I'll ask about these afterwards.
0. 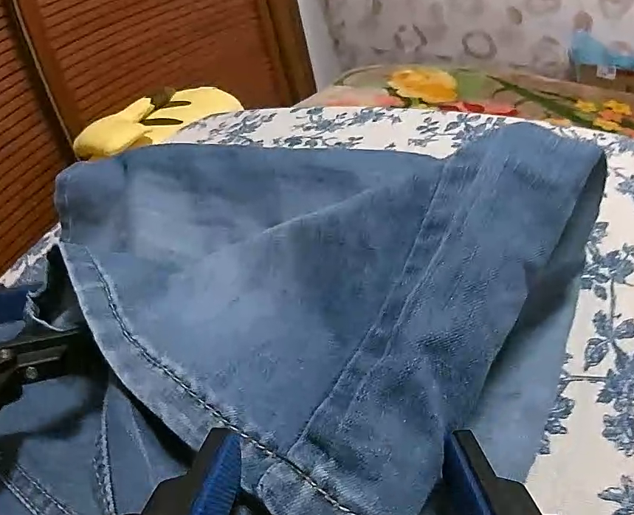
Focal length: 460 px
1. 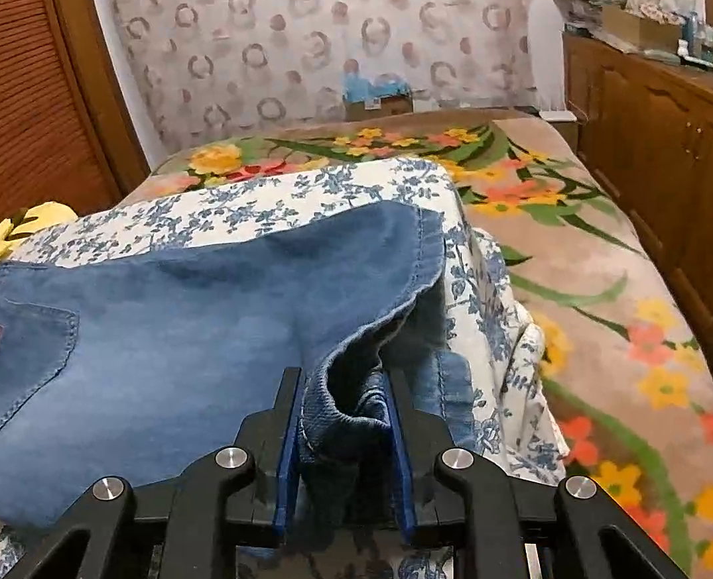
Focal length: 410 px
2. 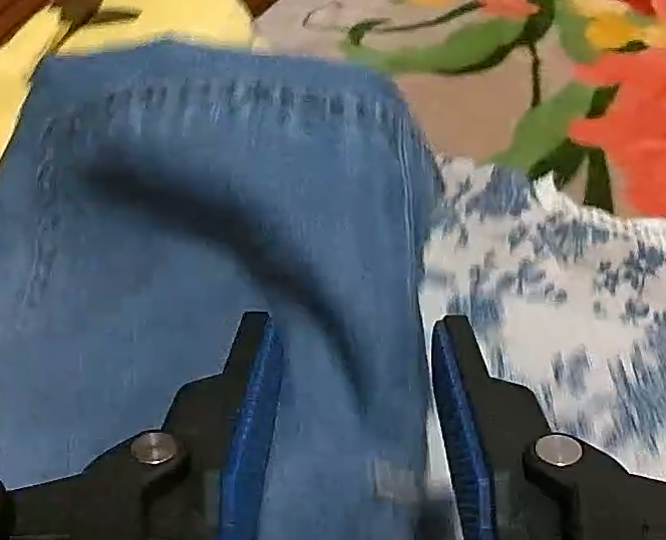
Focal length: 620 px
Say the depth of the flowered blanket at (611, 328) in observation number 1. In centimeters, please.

53.6 cm

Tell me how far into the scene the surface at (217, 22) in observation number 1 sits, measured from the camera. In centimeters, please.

166.9 cm

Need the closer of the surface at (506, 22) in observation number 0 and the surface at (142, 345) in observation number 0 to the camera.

The surface at (142, 345) in observation number 0

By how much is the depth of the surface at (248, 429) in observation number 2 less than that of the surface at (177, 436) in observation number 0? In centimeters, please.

4.1 cm

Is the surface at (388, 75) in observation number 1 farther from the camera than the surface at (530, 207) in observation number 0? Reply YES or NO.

YES

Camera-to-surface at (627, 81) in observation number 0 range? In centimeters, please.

131.5 cm

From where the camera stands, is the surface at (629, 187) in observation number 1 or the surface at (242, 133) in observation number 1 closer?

The surface at (629, 187) in observation number 1

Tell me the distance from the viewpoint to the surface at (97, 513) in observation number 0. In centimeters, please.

11.9 cm

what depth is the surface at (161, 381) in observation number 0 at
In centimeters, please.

13.8 cm

